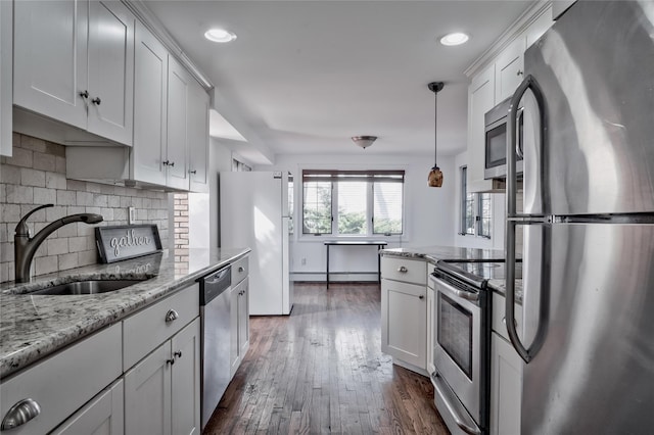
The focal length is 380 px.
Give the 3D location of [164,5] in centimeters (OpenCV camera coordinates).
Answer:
(-83, -108, 196)

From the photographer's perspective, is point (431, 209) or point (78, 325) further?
point (431, 209)

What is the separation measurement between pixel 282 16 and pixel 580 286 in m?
1.87

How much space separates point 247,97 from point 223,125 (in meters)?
0.39

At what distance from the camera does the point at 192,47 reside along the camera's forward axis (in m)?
2.44

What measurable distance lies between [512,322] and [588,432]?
29 centimetres

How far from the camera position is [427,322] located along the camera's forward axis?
2.66 m

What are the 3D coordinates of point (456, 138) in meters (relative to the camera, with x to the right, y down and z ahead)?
(1.76, -1.08, 5.23)

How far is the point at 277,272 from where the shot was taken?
4.44 metres

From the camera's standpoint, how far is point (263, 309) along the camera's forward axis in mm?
4449

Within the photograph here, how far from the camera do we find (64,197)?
6.12ft

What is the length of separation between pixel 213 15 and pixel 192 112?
0.89 meters

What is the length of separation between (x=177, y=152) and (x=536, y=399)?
91.5 inches

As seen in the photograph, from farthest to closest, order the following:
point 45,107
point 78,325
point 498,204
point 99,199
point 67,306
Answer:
point 498,204, point 99,199, point 45,107, point 67,306, point 78,325

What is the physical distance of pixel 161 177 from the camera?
2.27 meters

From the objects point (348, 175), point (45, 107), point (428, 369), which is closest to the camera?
point (45, 107)

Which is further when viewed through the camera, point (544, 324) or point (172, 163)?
point (172, 163)

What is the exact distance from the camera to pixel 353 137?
16.8 feet

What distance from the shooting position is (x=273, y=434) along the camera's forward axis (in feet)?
6.72

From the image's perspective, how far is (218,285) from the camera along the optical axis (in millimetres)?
2182

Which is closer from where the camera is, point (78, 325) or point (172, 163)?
point (78, 325)

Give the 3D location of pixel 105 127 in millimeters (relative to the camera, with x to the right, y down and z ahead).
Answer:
(-962, -393, 1674)

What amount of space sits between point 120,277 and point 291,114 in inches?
108
